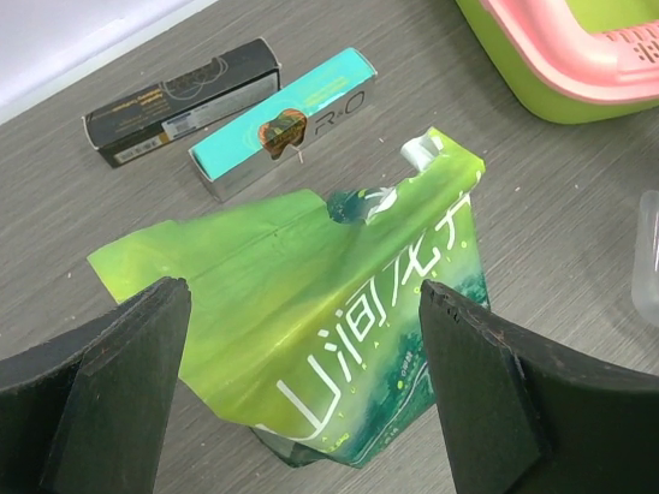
> Suppose the right side of the image were blacked out. Would the part of the litter box @ <592, 43> be hidden?
yes
> If this photo were rotated 180 degrees, would the litter box @ <592, 43> end up left of centre?
yes
